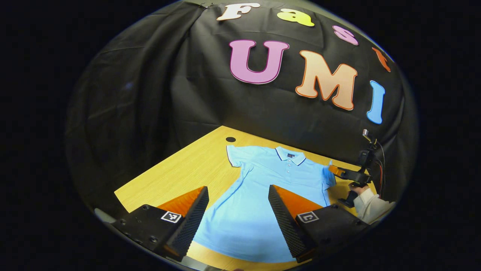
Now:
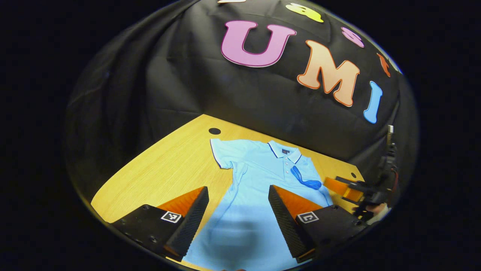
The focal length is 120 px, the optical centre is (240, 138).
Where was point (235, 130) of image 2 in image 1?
[248, 139]
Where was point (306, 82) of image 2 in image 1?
[304, 93]
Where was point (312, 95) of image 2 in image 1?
[312, 103]
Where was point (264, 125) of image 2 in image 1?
[273, 133]
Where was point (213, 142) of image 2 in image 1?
[228, 148]
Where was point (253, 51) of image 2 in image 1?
[256, 69]
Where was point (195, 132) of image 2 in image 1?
[214, 140]
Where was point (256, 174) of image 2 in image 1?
[259, 172]
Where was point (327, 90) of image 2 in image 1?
[325, 97]
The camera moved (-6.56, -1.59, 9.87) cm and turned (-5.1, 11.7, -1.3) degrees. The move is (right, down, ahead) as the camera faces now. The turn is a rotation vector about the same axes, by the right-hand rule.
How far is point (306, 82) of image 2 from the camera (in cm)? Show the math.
Match in image 1: (304, 93)
Lens distortion: too large to triangulate
Estimated depth ~ 40.4 cm
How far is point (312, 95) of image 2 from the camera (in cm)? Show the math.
Match in image 1: (312, 103)
Lens distortion: too large to triangulate
Estimated depth ~ 42.5 cm
